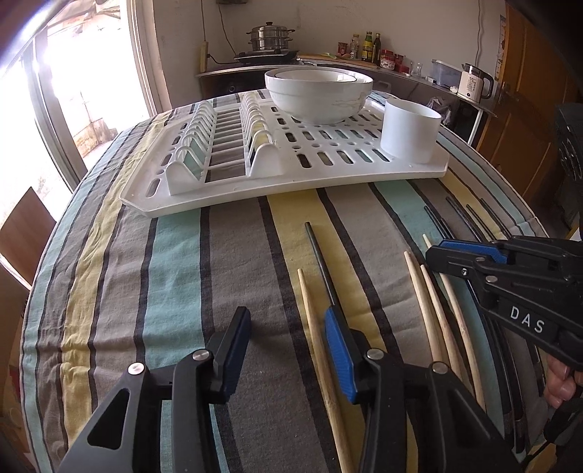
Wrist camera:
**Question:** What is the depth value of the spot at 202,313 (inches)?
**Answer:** 5.1

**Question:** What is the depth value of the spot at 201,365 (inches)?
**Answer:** 2.8

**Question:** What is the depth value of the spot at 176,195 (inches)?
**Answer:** 7.2

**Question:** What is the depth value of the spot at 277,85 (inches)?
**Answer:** 8.8

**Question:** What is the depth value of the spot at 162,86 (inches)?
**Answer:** 33.1

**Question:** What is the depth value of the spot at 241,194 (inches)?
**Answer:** 6.8

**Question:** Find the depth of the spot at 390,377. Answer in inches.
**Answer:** 2.6

